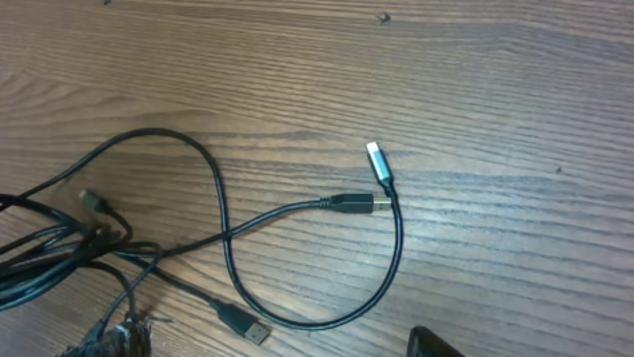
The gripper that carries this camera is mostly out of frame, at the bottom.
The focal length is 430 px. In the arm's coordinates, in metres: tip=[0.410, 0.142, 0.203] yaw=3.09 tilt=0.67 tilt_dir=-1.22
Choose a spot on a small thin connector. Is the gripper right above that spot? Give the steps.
Small thin connector: pixel (234, 316)
Spot straight below the gripper: (375, 294)
Error right in the image ≈ -0.099 m
Error up in the image ≈ -0.017 m
Image right, in the arm's axes = (cos(yaw), sin(yaw)) = (cos(3.09), sin(3.09)) = (-0.999, 0.052)
Image up, in the arm's axes = (-sin(yaw), cos(yaw)) = (-0.052, -0.999)
Move = error right × image right + error up × image up = -0.099 × (-0.999, 0.052) + (-0.017) × (-0.052, -0.999) = (0.100, 0.012) m
Target = tip + move = (0.410, 0.142) + (0.100, 0.012) = (0.510, 0.154) m
Length of the move = √(0.100² + 0.012²) = 0.101 m
Lined up (within 0.02 m)? 0.101 ≥ 0.02, so no
